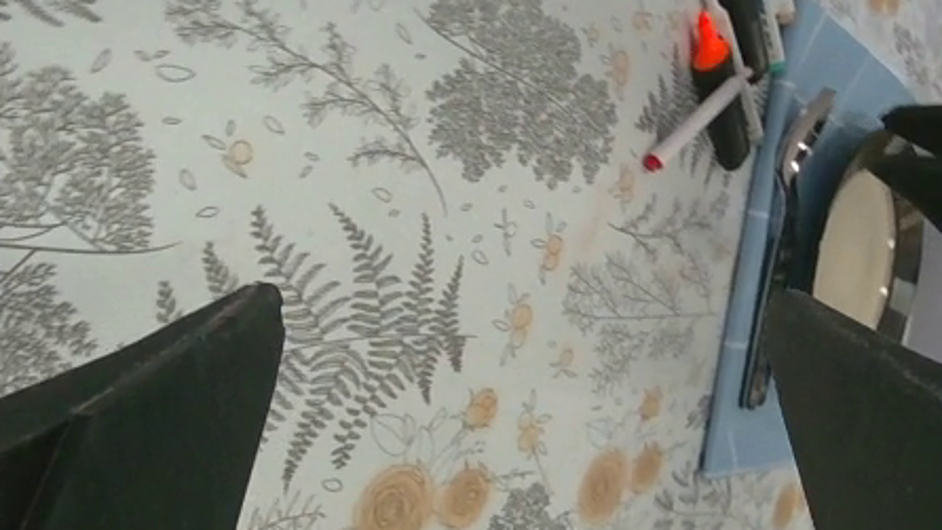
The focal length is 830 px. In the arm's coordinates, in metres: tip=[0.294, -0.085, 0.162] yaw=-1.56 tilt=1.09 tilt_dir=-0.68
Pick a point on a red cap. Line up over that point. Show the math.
Red cap: at (708, 51)
Where the gripper would land: (143, 224)
Error right in the picture ≈ 0.291 m
Error up in the picture ≈ 0.063 m
Picture right, in the arm's axes = (cos(yaw), sin(yaw)) = (cos(-1.56), sin(-1.56)) = (0.011, -1.000)
Picture up, in the arm's axes = (-sin(yaw), cos(yaw)) = (1.000, 0.011)
Move = error right · picture right + error up · picture up = 0.291 · (0.011, -1.000) + 0.063 · (1.000, 0.011) = (0.066, -0.290) m
Target = tip + move = (0.294, -0.085) + (0.066, -0.290) = (0.360, -0.375) m
Distance to move = √(0.066² + (-0.290)²) = 0.297 m
Lined up to begin with (within 0.02 m)? 0.297 ≥ 0.02, so no
